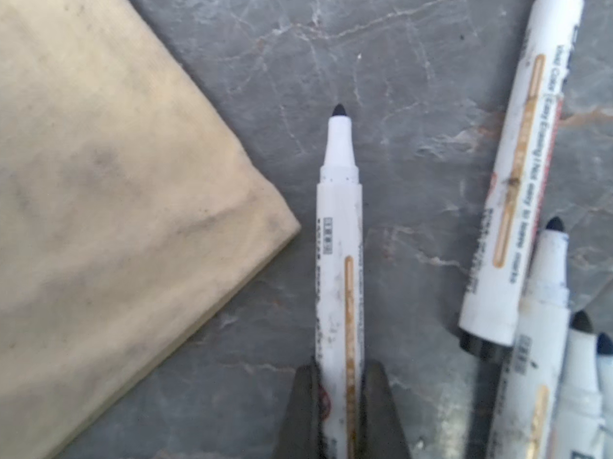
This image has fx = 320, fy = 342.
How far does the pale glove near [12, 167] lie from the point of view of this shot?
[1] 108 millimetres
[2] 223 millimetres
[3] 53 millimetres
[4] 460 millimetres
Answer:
1
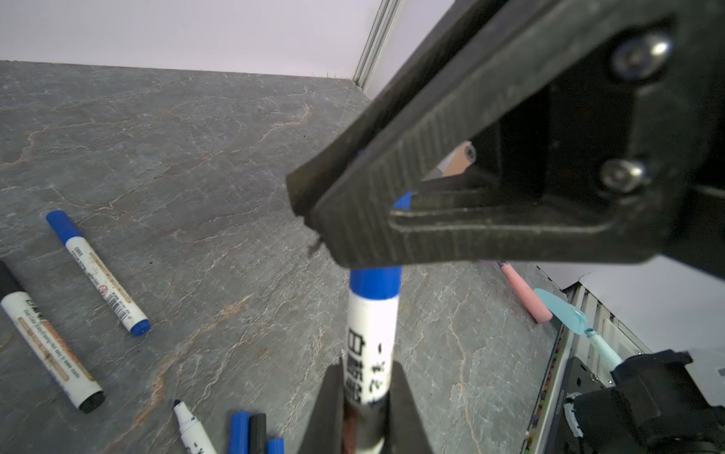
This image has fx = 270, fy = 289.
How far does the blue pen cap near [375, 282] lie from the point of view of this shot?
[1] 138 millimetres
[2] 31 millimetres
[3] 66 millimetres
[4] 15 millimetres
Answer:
3
